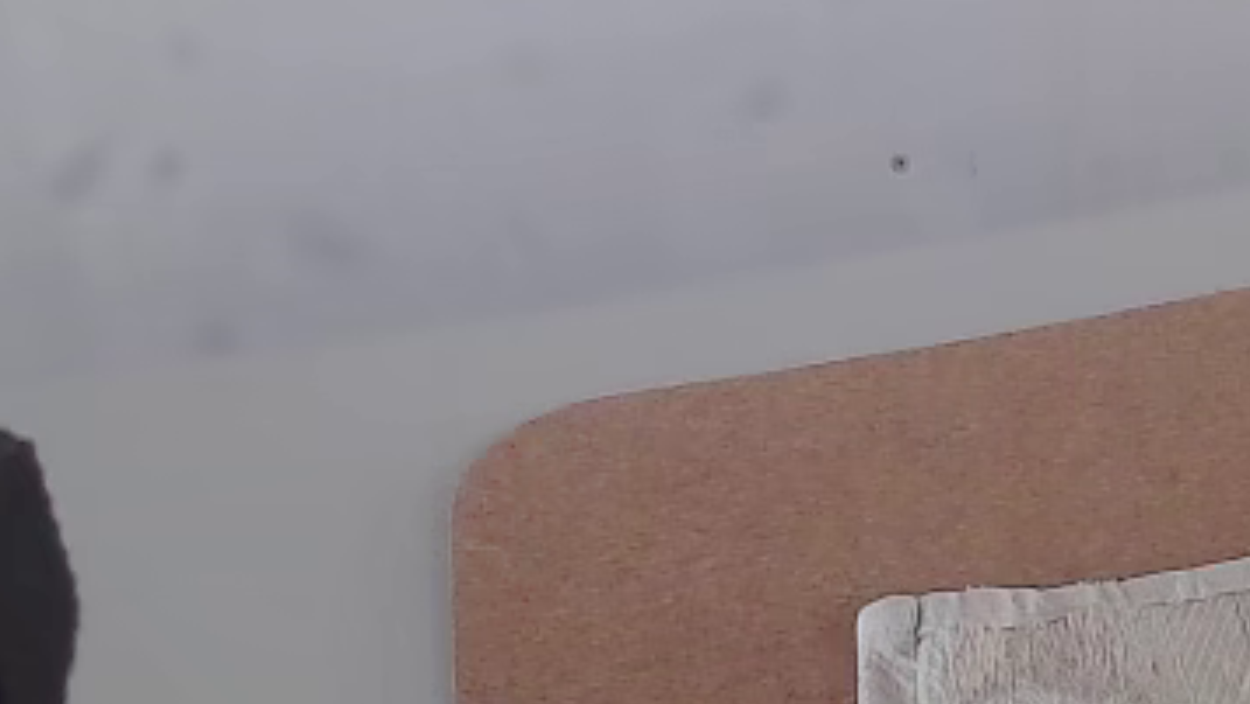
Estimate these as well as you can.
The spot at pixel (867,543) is 0 mm above the work surface.
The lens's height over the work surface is 287 mm.
